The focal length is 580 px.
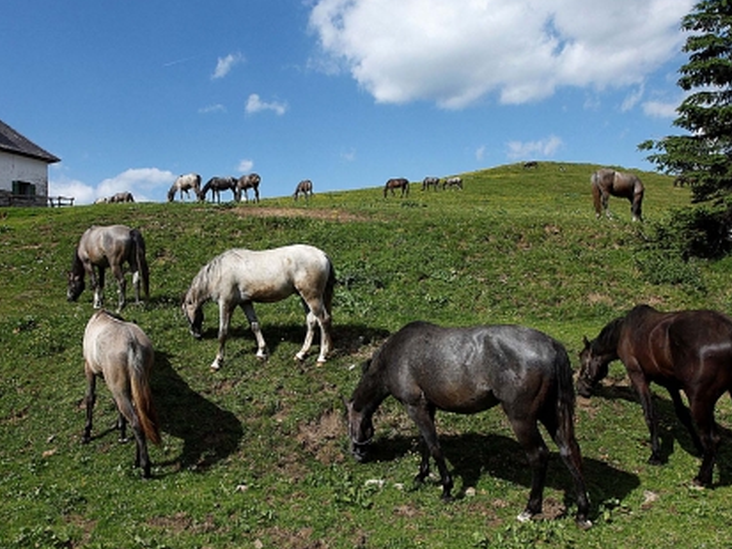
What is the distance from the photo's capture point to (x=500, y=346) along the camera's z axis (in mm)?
7587

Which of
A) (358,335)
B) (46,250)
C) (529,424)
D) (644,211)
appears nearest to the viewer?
(529,424)

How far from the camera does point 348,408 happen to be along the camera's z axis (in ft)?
30.0

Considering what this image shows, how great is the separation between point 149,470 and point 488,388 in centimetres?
497

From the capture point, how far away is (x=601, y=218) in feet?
84.3

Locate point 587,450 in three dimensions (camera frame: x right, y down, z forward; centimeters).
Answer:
(338, 272, 944)

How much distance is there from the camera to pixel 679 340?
8.73 metres

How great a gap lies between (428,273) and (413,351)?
35.7 ft

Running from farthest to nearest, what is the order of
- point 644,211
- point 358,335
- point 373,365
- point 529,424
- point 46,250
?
point 644,211 > point 46,250 > point 358,335 > point 373,365 > point 529,424

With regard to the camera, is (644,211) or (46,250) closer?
(46,250)

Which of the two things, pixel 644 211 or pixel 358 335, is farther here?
pixel 644 211

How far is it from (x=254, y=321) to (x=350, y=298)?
4.95 meters

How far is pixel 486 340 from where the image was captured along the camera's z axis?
303 inches

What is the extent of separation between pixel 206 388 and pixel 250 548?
450 cm

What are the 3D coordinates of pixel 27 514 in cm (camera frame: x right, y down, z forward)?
(-439, 312, 713)

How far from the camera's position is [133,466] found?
8464 mm

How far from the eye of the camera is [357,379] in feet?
36.5

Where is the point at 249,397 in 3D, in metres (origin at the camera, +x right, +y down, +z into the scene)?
(-2.18, 2.27, 10.53)

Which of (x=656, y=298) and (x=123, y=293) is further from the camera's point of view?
(x=656, y=298)

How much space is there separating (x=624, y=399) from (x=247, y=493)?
23.2 feet

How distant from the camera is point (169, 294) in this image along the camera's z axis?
55.0 feet

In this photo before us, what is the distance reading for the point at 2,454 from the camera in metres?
8.90

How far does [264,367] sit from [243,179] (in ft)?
104
